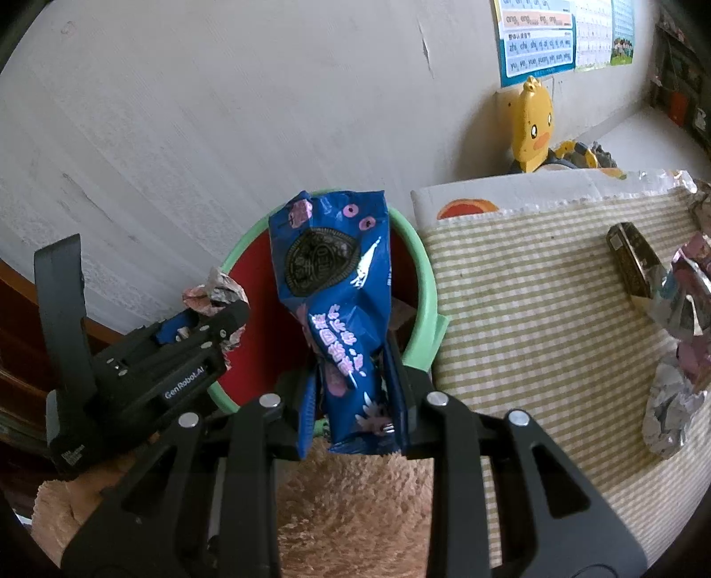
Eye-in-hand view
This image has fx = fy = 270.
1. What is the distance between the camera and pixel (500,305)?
about 0.203 meters
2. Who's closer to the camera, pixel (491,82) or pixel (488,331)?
pixel (488,331)
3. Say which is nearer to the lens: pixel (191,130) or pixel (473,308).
pixel (473,308)
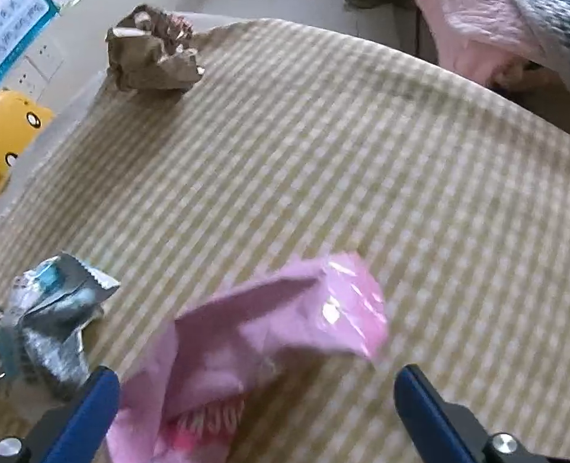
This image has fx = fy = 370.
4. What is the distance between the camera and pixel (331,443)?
about 0.129 meters
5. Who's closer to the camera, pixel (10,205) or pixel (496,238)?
pixel (496,238)
